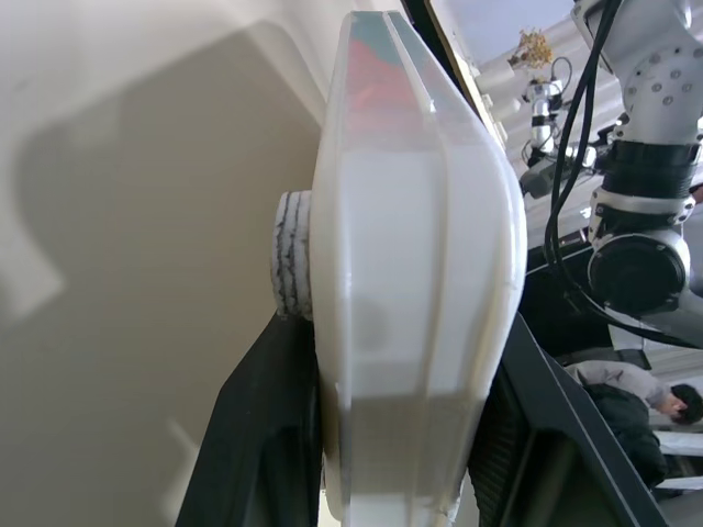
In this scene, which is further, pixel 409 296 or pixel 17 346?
pixel 17 346

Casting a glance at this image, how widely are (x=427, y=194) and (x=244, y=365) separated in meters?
0.038

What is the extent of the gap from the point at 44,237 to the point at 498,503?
100mm

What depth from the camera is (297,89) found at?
0.638 ft

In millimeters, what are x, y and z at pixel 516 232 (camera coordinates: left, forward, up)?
(-22, 57, 4)

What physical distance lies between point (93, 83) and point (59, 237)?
4.5 centimetres

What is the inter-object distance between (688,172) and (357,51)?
30.6 centimetres

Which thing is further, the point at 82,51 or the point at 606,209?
the point at 606,209

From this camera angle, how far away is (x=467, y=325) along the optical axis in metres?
0.058

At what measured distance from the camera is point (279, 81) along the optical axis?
18.4cm

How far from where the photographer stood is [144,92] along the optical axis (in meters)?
0.124

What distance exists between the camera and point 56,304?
8.9cm

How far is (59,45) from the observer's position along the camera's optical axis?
0.348ft

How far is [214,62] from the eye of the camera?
0.153 meters

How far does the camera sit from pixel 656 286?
0.328 m

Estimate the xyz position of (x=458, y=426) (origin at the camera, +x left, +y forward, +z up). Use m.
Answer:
(-0.016, 0.065, -0.024)

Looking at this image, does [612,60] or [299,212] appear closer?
[299,212]

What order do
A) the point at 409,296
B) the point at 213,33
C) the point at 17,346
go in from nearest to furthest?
the point at 409,296 → the point at 17,346 → the point at 213,33

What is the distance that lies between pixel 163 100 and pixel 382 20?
7.8 cm

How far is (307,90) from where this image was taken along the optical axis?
0.203 metres

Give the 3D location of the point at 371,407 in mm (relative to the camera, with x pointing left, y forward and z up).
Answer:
(-3, 63, -21)

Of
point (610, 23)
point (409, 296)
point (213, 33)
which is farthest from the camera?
point (610, 23)
